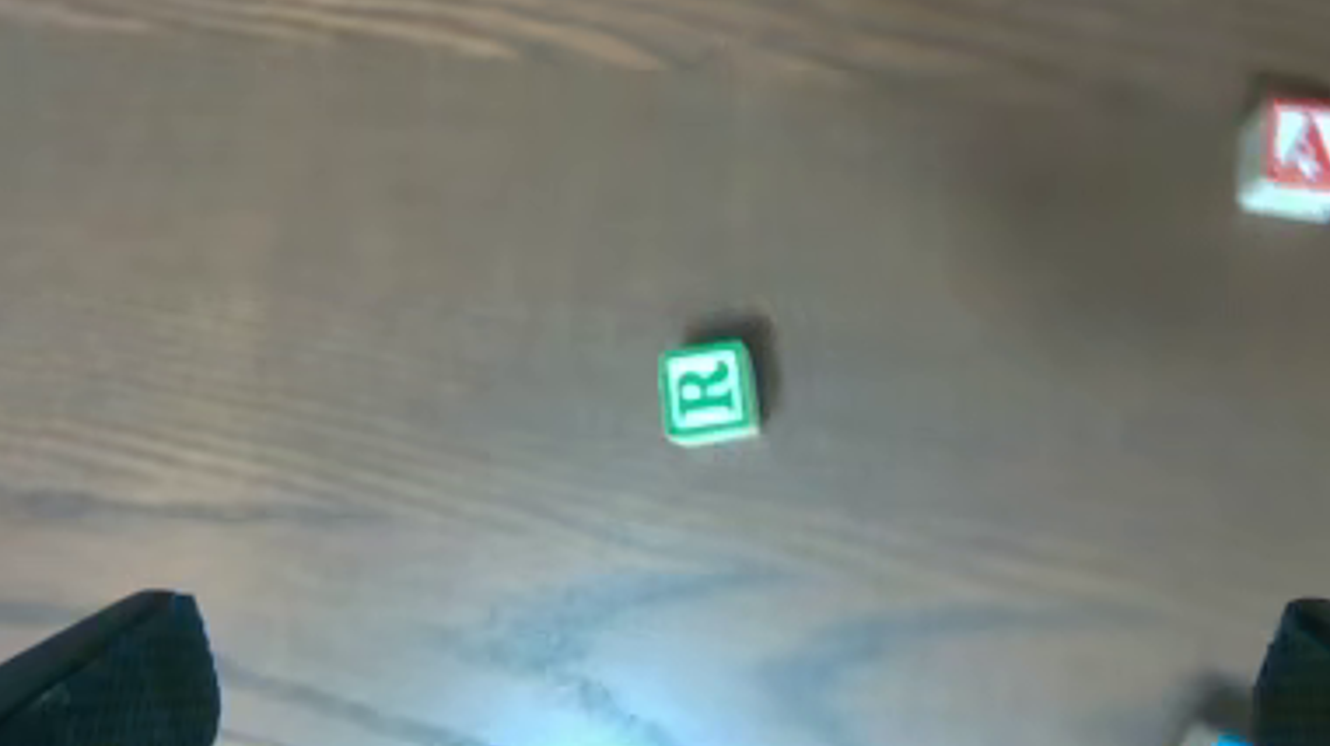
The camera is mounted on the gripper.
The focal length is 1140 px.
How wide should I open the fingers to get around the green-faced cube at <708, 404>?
Something like 3.2 centimeters.
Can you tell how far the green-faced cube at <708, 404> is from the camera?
38.0 centimeters from the camera.
